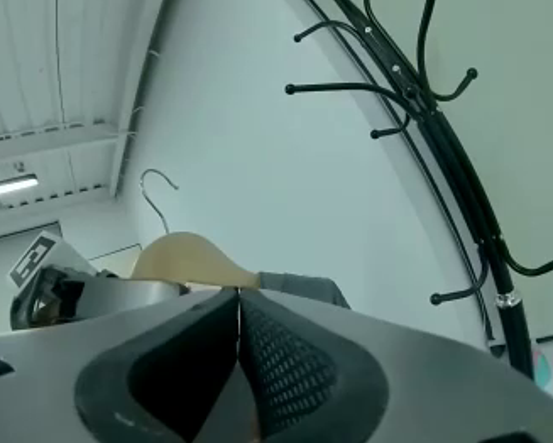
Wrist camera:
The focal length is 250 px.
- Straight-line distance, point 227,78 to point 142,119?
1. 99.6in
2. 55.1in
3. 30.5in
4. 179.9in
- 2.
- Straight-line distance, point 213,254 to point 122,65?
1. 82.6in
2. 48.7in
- 1.
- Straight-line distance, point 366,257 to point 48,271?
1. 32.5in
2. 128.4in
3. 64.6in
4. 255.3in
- 1.
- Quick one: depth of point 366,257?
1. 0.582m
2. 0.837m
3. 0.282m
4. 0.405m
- 2.
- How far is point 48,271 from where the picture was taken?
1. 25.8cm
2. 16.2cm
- 2.
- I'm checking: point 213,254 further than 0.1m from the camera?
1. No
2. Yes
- 2.
